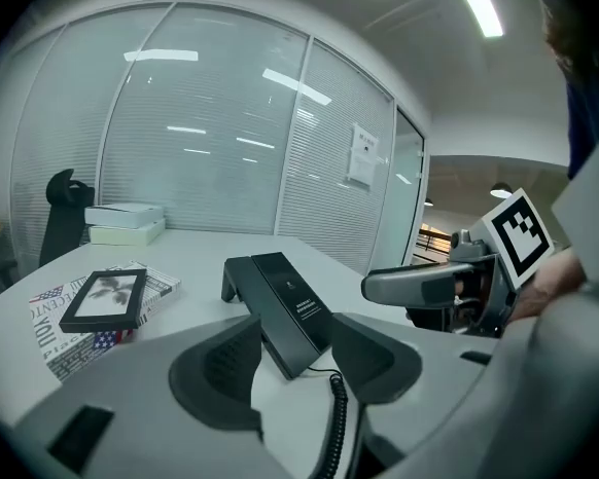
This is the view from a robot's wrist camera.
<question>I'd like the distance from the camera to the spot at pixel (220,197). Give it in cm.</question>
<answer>Around 77.7 centimeters.</answer>
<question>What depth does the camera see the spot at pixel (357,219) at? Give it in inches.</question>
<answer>52.1 inches, roughly.</answer>
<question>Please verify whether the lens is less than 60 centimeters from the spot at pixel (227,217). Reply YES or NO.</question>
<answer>NO</answer>
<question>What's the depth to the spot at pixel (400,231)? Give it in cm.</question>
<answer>Roughly 184.8 centimeters.</answer>
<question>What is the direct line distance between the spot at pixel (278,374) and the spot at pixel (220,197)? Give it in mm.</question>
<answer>Just about 840 millimeters.</answer>
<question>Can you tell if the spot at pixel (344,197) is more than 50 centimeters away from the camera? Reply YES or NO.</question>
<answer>YES</answer>
